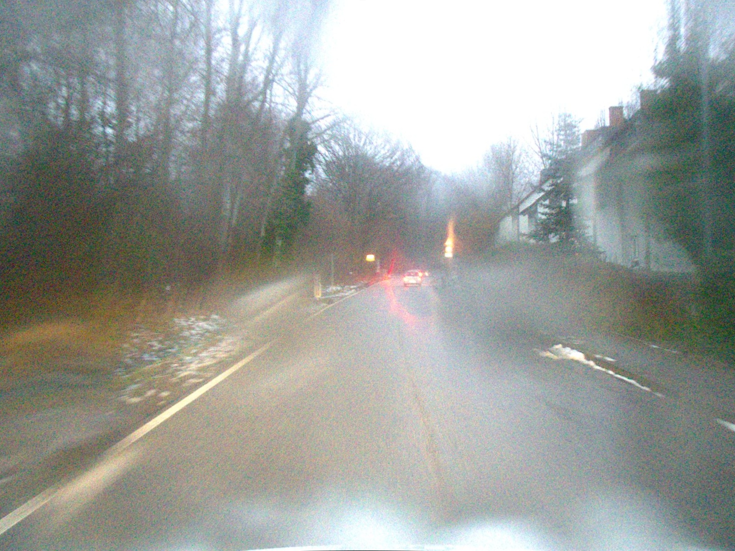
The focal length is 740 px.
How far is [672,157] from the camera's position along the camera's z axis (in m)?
15.1

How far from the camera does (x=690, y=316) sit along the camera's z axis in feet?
40.4

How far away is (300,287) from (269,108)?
24.0 metres

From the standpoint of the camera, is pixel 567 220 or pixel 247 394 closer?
pixel 247 394

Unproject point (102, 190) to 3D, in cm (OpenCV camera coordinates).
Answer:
(-543, -166, 1512)

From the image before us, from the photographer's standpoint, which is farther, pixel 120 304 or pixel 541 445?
pixel 120 304

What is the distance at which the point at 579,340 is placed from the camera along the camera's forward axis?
49.4 feet

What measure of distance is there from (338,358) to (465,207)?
176 feet

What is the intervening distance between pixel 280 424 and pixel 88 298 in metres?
11.6

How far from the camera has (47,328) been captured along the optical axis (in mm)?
16157

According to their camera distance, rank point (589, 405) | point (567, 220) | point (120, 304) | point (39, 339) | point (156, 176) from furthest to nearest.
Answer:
1. point (567, 220)
2. point (156, 176)
3. point (120, 304)
4. point (39, 339)
5. point (589, 405)

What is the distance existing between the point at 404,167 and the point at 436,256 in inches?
1382

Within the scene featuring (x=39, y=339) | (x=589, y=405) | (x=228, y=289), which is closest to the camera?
(x=589, y=405)

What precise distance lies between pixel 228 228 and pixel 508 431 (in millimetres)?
22684

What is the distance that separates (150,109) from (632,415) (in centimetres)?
1120

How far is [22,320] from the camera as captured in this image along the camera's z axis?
13276 millimetres

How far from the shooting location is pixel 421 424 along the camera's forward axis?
748cm

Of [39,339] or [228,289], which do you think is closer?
[39,339]

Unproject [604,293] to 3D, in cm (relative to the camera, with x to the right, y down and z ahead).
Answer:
(562, 41, 1767)

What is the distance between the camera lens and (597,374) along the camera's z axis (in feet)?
36.6

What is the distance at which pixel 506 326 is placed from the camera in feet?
66.3

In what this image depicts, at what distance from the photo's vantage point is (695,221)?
15.0 meters

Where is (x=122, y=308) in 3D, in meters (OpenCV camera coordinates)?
(-5.67, 0.73, 17.09)
